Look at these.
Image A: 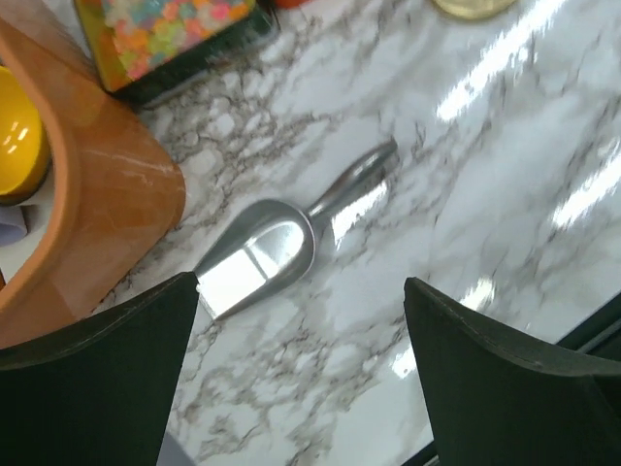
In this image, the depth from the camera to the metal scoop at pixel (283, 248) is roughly 35.2 centimetres.
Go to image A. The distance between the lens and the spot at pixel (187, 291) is 14.1 centimetres.
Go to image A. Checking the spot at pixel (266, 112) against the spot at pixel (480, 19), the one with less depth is the spot at pixel (480, 19).
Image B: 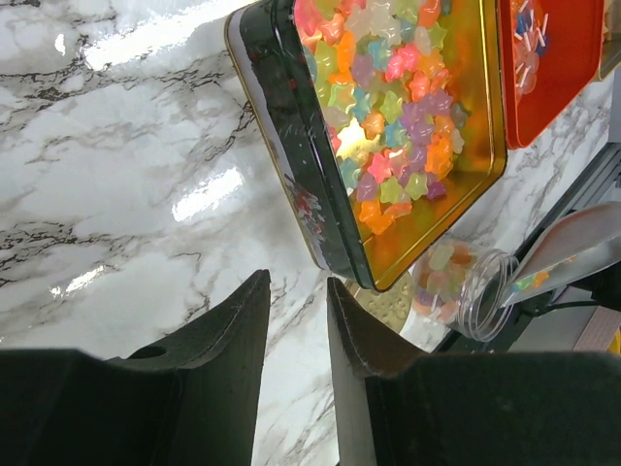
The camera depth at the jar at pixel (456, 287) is 33.0 centimetres.
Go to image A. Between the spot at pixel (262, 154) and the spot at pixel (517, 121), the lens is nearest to the spot at pixel (517, 121).
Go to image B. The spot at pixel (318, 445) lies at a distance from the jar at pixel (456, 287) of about 17.8 centimetres.
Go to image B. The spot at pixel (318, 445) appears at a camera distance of 31.7 centimetres.
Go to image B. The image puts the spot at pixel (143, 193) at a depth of 18.3 centimetres.
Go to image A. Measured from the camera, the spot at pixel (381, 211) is 35.0 centimetres away.
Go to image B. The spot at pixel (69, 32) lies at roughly 15.1 centimetres from the camera.
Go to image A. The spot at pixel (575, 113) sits 30.6 centimetres from the camera.
